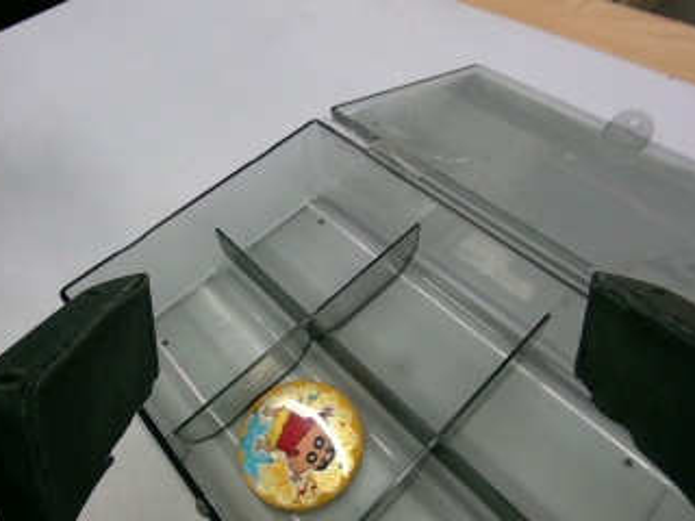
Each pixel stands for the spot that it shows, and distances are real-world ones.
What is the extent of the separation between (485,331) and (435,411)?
1.49 inches

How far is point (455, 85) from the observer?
0.267 metres

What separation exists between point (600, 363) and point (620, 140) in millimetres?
190

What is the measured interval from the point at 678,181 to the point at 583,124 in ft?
0.171

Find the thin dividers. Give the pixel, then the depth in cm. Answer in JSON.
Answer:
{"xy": [361, 296], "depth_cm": 18.7}

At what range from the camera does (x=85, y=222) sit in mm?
235

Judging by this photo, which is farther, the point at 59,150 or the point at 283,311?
the point at 59,150

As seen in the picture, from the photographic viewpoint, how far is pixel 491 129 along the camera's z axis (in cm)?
24.7

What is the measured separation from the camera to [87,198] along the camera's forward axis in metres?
0.245

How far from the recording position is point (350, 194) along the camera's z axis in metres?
0.218

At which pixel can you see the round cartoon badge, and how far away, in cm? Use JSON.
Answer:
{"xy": [300, 443], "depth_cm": 16.0}

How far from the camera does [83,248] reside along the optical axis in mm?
225

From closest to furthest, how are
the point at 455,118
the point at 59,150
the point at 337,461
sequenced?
the point at 337,461
the point at 455,118
the point at 59,150

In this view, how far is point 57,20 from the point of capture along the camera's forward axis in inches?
14.12

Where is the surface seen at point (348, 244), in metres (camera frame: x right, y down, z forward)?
(0.000, -0.007, 0.214)

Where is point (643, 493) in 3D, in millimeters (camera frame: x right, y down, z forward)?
(93, 73, 152)

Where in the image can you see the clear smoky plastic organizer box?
(224,246)

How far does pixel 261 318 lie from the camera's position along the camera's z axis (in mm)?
196

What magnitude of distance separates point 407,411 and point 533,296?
5.9cm

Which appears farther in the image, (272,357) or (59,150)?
(59,150)
